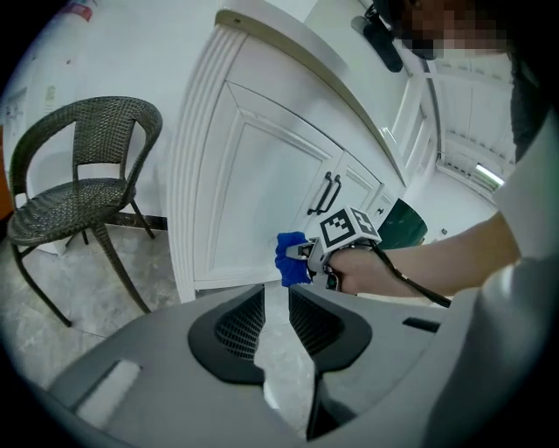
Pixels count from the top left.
Please tell me whether the surface at <268, 121> or the surface at <348, 162> is farther from the camera. The surface at <348, 162>.
In this picture, how far from the camera is the white cabinet door at pixel <253, 192>, in cm? 25.7 centimetres.
From the camera's point of view, is the surface at <246, 216> or the surface at <388, 191> farther away? The surface at <388, 191>.
